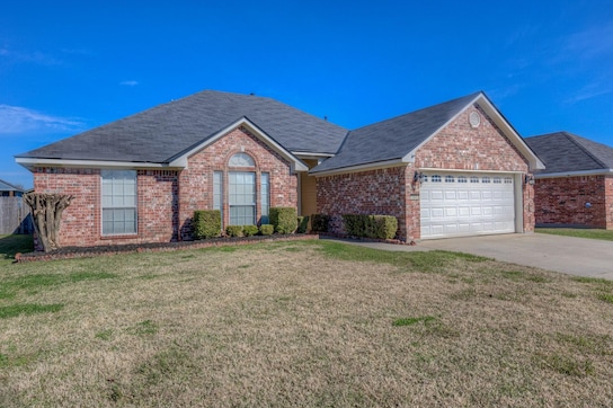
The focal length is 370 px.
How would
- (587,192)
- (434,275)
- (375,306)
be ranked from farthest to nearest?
(587,192), (434,275), (375,306)

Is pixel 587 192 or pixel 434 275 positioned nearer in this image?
pixel 434 275

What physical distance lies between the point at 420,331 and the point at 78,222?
481 inches

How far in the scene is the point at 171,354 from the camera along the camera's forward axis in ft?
13.4

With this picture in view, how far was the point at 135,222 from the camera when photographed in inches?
524

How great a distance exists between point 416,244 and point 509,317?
7660mm

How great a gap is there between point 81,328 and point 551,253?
36.7 ft

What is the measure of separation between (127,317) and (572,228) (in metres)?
19.7

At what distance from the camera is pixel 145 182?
13.4 meters

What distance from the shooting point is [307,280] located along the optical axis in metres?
7.39

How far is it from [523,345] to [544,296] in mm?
2337

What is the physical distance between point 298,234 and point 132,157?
6.56 meters

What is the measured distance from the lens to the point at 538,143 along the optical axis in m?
22.3

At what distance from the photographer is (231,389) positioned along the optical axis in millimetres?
3313

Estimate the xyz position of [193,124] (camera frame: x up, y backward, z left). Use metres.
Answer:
(3.62, -16.95, 5.15)

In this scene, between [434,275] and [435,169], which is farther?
[435,169]

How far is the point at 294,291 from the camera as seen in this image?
257 inches

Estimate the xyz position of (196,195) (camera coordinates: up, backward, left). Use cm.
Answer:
(31, -1377, 405)

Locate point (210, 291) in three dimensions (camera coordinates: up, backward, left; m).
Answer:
(-1.57, -6.69, 1.72)

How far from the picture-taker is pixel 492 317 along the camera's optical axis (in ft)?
16.4

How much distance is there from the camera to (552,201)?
19.0 metres

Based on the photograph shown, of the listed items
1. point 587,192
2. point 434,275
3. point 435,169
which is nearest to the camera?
point 434,275

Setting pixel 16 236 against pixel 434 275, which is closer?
pixel 434 275
